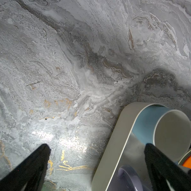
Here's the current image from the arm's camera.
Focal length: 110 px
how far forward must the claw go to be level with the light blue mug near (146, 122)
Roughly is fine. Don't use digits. Eight centimetres
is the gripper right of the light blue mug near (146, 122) No
